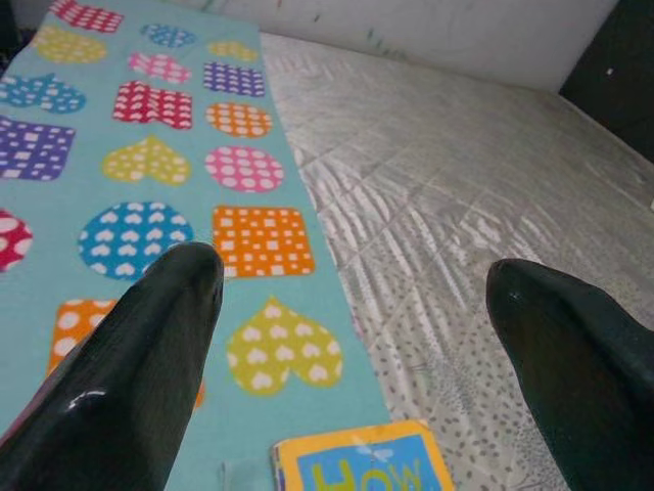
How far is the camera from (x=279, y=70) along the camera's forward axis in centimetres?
99.5

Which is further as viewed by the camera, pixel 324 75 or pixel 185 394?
pixel 324 75

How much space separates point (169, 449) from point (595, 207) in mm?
1081

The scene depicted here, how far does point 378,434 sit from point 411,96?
37.43 inches

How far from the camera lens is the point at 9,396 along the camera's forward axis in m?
0.34

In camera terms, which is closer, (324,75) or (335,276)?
(335,276)

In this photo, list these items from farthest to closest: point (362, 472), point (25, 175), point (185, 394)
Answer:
point (25, 175), point (362, 472), point (185, 394)

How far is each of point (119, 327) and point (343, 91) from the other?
1.02 metres

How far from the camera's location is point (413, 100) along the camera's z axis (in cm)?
111.0

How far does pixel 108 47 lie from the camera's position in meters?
0.81

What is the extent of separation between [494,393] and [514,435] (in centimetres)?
4.8

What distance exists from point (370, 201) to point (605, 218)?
58.0cm

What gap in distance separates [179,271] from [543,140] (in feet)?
4.25

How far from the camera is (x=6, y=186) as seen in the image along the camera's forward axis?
0.50m

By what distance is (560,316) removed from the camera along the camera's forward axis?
74 millimetres

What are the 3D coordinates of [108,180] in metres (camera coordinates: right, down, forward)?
(-0.301, -0.086, 0.561)

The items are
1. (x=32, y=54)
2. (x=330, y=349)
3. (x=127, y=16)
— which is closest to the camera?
(x=330, y=349)

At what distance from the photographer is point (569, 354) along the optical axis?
71 mm

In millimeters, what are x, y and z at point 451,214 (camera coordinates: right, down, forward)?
(213, -54, 743)

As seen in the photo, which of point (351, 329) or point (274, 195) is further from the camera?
point (274, 195)

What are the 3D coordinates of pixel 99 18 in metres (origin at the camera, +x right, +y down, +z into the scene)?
(-0.493, -0.479, 0.882)

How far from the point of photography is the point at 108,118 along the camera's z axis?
0.66 m

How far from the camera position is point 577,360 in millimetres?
69
